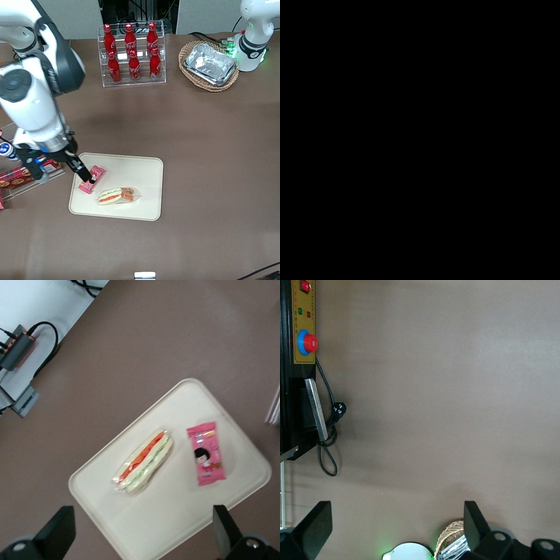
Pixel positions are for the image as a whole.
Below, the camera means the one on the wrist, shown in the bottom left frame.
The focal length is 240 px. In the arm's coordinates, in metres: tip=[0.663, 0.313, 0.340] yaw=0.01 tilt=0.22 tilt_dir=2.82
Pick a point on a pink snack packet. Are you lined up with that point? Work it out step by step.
Pink snack packet: pixel (206, 454)
Where the gripper would land: (191, 442)
Gap right in the image ≈ 0.032 m
Gap up in the image ≈ -0.018 m
Image right, in the arm's axes = (cos(yaw), sin(yaw)) = (cos(0.01), sin(0.01)) = (1.000, 0.010)
Image up, in the arm's axes = (-sin(yaw), cos(yaw)) = (-0.010, 1.000)
Move = gap right × image right + gap up × image up = 0.032 × (1.000, 0.010) + (-0.018) × (-0.010, 1.000) = (0.032, -0.018) m
Target = tip + move = (0.663, 0.313) + (0.032, -0.018) = (0.695, 0.295) m
Length of the move = √(0.032² + (-0.018)²) = 0.037 m
Lined up (within 0.02 m)? 0.037 ≥ 0.02, so no
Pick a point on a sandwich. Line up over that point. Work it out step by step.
Sandwich: pixel (144, 460)
Where the gripper would land: (191, 442)
Gap right in the image ≈ -0.097 m
Gap up in the image ≈ -0.038 m
Image right, in the arm's axes = (cos(yaw), sin(yaw)) = (cos(0.01), sin(0.01)) = (1.000, 0.010)
Image up, in the arm's axes = (-sin(yaw), cos(yaw)) = (-0.010, 1.000)
Move = gap right × image right + gap up × image up = -0.097 × (1.000, 0.010) + (-0.038) × (-0.010, 1.000) = (-0.097, -0.039) m
Target = tip + move = (0.663, 0.313) + (-0.097, -0.039) = (0.566, 0.274) m
Length of the move = √((-0.097)² + (-0.039)²) = 0.105 m
Lined up before moving (within 0.02 m)? 0.105 ≥ 0.02, so no
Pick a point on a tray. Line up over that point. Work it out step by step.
Tray: pixel (164, 524)
Where the gripper would land: (191, 442)
Gap right in the image ≈ -0.060 m
Gap up in the image ≈ -0.182 m
Image right, in the arm's axes = (cos(yaw), sin(yaw)) = (cos(0.01), sin(0.01)) = (1.000, 0.010)
Image up, in the arm's axes = (-sin(yaw), cos(yaw)) = (-0.010, 1.000)
Move = gap right × image right + gap up × image up = -0.060 × (1.000, 0.010) + (-0.182) × (-0.010, 1.000) = (-0.058, -0.183) m
Target = tip + move = (0.663, 0.313) + (-0.058, -0.183) = (0.605, 0.130) m
Length of the move = √((-0.058)² + (-0.183)²) = 0.192 m
Lined up before moving (within 0.02 m)? 0.192 ≥ 0.02, so no
